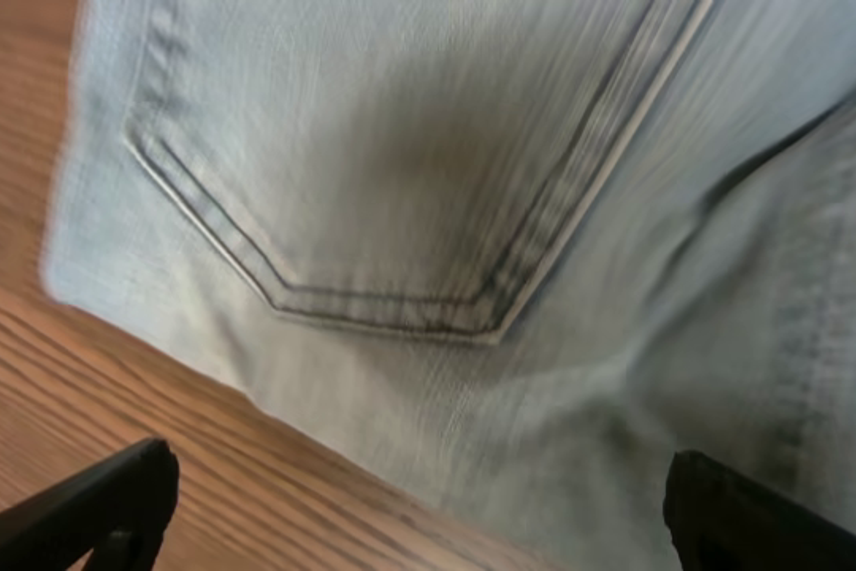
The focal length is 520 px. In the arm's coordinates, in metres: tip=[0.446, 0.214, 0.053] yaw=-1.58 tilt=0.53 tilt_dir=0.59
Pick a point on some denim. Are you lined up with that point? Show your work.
Denim: at (520, 229)
Spot straight below the gripper: (482, 399)
Error right in the image ≈ 0.011 m
Error up in the image ≈ 0.049 m
Image right, in the arm's axes = (cos(yaw), sin(yaw)) = (cos(-1.58), sin(-1.58)) = (-0.009, -1.000)
Image up, in the arm's axes = (-sin(yaw), cos(yaw)) = (1.000, -0.009)
Move = error right × image right + error up × image up = 0.011 × (-0.009, -1.000) + 0.049 × (1.000, -0.009) = (0.049, -0.011) m
Goal = tip + move = (0.446, 0.214) + (0.049, -0.011) = (0.495, 0.203) m
Length of the move = √(0.049² + (-0.011)²) = 0.050 m
Lined up (within 0.02 m)? 0.050 ≥ 0.02, so no
